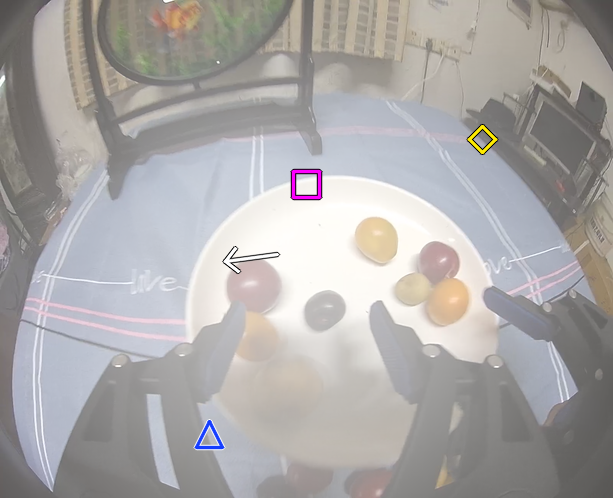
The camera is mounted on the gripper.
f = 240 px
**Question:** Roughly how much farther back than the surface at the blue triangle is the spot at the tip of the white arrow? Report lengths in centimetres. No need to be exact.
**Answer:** 7cm.

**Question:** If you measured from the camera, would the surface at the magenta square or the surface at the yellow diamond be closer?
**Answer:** The surface at the magenta square.

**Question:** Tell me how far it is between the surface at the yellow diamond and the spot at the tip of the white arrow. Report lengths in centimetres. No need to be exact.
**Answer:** 129cm.

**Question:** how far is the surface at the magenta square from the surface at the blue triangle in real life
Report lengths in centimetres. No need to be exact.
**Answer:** 24cm.

